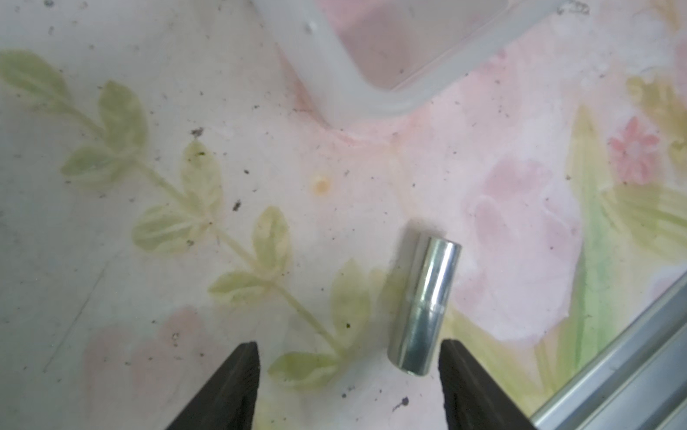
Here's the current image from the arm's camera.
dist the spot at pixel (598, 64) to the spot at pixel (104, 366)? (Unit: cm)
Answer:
Approximately 23.5 cm.
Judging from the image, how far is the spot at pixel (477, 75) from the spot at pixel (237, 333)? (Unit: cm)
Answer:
Approximately 13.8 cm.
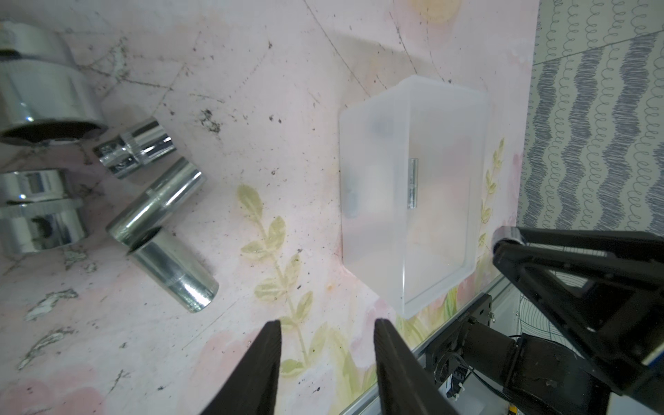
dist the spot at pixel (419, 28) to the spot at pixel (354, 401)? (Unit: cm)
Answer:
Approximately 37.6 cm.
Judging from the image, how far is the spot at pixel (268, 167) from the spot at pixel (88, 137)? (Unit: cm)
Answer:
Approximately 8.8 cm.
